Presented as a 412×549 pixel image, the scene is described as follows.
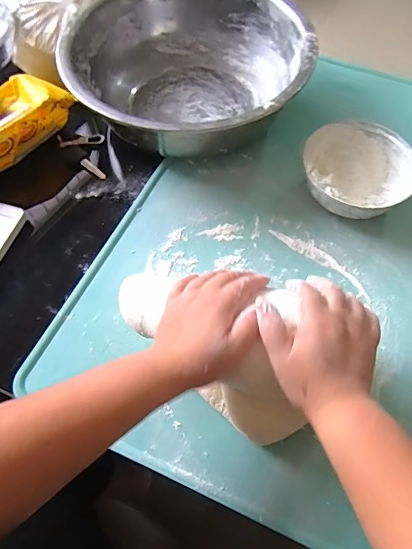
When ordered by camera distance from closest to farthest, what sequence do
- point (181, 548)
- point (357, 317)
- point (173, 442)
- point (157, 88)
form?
point (357, 317)
point (173, 442)
point (157, 88)
point (181, 548)

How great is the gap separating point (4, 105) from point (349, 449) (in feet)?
2.088

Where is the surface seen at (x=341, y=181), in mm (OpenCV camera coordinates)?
(185, -126, 548)

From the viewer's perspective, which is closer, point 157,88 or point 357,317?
point 357,317

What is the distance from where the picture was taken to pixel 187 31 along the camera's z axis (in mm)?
693

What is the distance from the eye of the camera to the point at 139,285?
17.84 inches

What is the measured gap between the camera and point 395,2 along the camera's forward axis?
158.6cm

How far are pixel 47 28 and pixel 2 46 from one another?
218 mm

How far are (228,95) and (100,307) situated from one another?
40.9 cm

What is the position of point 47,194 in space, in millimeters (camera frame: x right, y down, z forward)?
(-252, -126, 660)

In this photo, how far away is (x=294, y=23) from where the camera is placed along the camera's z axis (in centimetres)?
59.4

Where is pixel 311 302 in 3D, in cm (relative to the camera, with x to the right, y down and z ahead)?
(9.0, 2.4, 34.0)

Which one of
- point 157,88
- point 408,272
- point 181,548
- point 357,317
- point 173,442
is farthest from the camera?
point 181,548

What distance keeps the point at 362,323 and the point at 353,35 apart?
1.667m

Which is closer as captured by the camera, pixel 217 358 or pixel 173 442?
pixel 217 358

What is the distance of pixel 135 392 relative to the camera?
30.2cm

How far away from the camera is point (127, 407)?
30.1 centimetres

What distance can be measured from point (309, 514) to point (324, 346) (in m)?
0.182

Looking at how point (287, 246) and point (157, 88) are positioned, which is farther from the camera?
point (157, 88)

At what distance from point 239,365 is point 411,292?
273 millimetres

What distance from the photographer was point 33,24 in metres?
0.655

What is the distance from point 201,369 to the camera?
31.6 cm

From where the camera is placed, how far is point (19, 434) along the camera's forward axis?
0.265 meters
